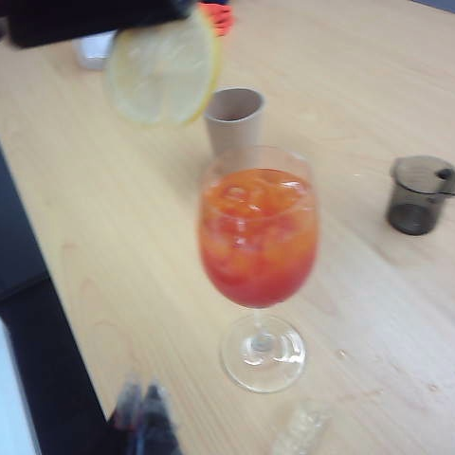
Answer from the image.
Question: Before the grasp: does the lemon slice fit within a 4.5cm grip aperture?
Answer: no

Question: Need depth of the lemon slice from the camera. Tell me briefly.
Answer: It's about 20.2cm away.

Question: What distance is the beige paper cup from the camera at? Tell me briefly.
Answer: Maybe 53.9cm.

